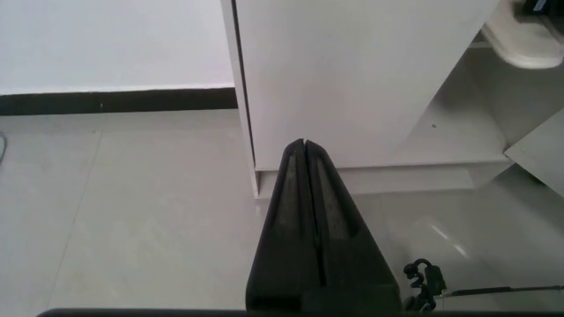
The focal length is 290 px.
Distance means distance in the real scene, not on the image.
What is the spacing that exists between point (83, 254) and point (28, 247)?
0.352ft

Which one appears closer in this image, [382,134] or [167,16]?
[382,134]

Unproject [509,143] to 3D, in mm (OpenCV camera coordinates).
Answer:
(406, -33, 508)

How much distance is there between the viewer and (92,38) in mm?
557

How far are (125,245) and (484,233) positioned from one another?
0.718m

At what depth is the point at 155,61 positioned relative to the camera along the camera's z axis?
60.8 centimetres

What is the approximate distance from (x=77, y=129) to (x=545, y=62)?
84.9cm

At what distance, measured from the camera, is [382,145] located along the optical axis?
0.454 metres

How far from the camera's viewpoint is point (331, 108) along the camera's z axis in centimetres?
37.2

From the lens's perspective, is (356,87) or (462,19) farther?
(356,87)

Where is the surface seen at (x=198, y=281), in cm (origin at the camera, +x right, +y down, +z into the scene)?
(-14.8, 22.0, 53.3)

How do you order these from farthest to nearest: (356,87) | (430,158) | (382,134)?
1. (430,158)
2. (382,134)
3. (356,87)

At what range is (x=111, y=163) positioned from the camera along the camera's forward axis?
0.647 m

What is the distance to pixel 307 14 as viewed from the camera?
26.0cm

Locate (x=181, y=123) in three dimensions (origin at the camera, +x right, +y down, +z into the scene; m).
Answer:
(-0.237, -0.091, 0.702)

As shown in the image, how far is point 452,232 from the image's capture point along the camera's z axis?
591 millimetres

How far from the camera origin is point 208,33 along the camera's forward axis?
0.558 meters

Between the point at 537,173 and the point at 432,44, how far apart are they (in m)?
0.357

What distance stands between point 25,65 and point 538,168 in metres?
0.982

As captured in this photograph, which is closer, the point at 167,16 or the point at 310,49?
the point at 310,49

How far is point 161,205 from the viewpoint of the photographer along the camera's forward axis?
603 millimetres

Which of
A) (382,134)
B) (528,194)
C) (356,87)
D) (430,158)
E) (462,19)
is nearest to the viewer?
(462,19)

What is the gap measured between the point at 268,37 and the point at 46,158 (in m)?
0.642
